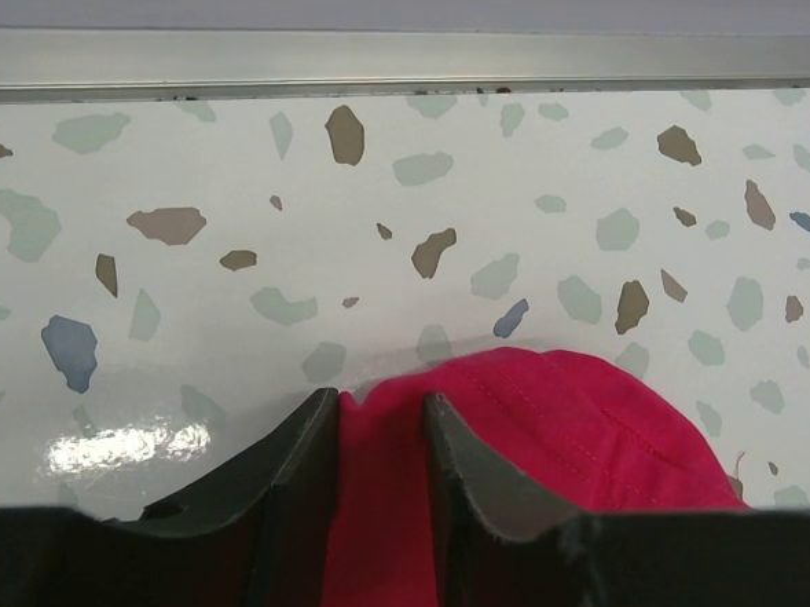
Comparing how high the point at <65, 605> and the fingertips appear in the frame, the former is lower.
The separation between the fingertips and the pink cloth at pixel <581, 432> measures 6.1 cm.
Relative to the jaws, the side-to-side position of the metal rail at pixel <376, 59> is 0.3 cm left.
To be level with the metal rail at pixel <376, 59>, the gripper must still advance 11.5 cm.
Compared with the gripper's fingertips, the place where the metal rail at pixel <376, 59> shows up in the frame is higher.
